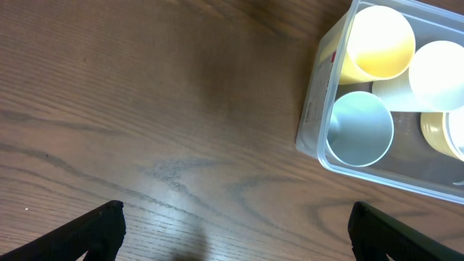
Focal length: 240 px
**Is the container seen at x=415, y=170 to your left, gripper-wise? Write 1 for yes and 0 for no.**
0

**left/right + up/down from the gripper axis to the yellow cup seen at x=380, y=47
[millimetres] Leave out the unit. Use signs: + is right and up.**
(167, 41)

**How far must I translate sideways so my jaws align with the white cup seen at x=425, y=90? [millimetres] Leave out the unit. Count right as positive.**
204

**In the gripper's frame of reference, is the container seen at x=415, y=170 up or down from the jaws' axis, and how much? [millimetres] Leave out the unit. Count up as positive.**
-128

